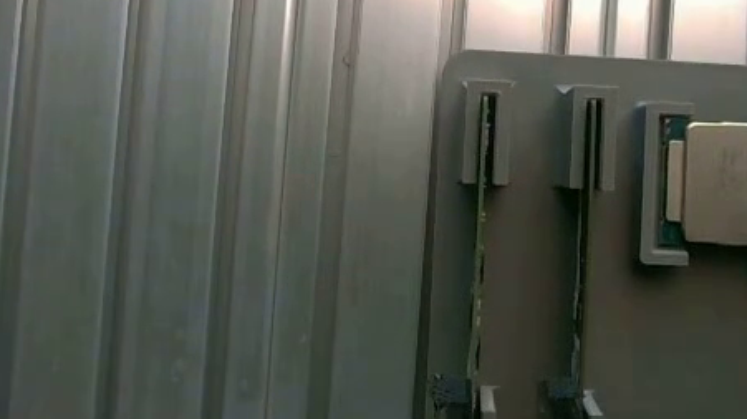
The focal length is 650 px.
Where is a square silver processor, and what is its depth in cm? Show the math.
Position in the image: (736, 163)
Opposite edges: (735, 123), (735, 244)
Apparent size = 244 - 123 = 121 px
Actual size ≈ 4.3 cm
Distance = focal length × actual size / apparent size = 650 × 4.3 / 121 = 23.1 cm
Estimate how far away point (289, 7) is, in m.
0.25
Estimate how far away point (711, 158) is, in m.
0.23
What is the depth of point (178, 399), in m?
0.24
